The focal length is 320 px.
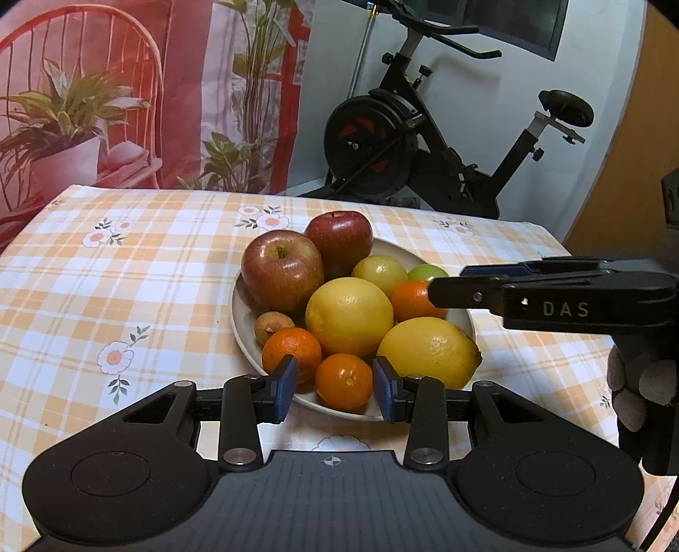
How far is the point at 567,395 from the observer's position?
9.15 inches

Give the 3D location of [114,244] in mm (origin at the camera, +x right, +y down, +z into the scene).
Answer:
(-237, -47, 284)

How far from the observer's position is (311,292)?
0.731 ft

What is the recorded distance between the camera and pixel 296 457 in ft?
0.199

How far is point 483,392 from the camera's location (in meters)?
0.089

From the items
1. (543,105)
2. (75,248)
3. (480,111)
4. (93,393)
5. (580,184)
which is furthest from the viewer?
(480,111)

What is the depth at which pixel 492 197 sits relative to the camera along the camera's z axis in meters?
1.047

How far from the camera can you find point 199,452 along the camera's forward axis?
0.159 m

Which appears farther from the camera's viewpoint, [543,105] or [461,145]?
[461,145]

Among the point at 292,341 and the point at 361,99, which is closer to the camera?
the point at 292,341

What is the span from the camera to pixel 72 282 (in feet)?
0.763

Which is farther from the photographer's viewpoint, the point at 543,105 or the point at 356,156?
the point at 356,156

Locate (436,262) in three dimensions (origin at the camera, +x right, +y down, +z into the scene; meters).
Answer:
(0.121, -0.029, 0.358)

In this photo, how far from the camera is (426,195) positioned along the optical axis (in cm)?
125.2

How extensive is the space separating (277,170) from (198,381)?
0.882m

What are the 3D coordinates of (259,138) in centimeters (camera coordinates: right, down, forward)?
(-20.4, -41.8, 80.5)

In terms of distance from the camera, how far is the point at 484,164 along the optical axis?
4.065 feet

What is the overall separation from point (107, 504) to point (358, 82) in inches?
69.56

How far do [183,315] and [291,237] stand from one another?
0.109 meters

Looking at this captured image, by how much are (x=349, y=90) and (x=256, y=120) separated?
903 millimetres

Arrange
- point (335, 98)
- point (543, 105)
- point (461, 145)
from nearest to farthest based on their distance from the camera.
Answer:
point (543, 105), point (461, 145), point (335, 98)

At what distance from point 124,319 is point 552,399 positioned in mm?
382

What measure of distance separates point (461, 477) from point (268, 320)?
177 mm
